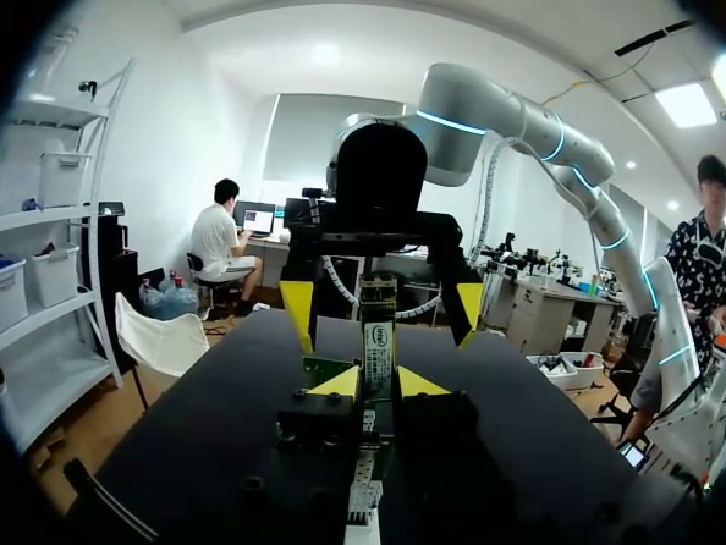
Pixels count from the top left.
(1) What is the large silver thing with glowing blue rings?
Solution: It is a robot arm.
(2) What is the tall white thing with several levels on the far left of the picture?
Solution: It is a white shelving unit with bins on it.
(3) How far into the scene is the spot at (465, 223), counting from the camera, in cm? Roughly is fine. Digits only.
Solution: 281
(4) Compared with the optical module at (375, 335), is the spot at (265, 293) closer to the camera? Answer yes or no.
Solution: no
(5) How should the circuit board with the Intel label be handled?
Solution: Gently, by its edges.
